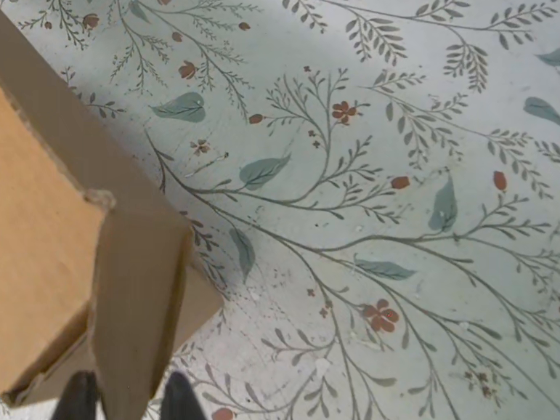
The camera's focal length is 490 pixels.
Looking through the camera, the surface at column 457, row 332 is about 29.5 cm away.
Comparing how far the surface at column 505, row 27 and the surface at column 316, row 286 are from the camera, the nearer is the surface at column 316, row 286.
Relative to the camera, the surface at column 518, row 73 sits at a depth of 33.2 cm.
The surface at column 455, row 240 lies at roughly 30.5 cm from the camera.
The surface at column 264, row 343 lies at roughly 28.1 cm from the camera.
The actual distance between the surface at column 457, row 332 and the surface at column 445, row 291 is close to 1.8 cm.
